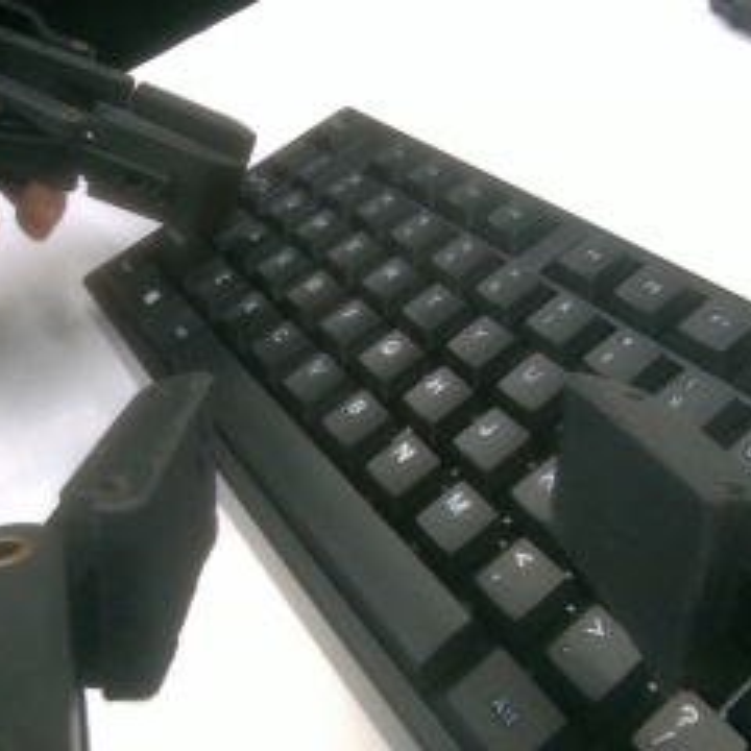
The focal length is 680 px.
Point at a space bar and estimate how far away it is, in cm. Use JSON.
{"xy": [414, 618], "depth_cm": 13.6}
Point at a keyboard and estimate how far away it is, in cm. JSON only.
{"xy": [395, 305], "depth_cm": 19.4}
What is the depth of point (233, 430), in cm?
18.2
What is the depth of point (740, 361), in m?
0.154
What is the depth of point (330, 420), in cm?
17.2
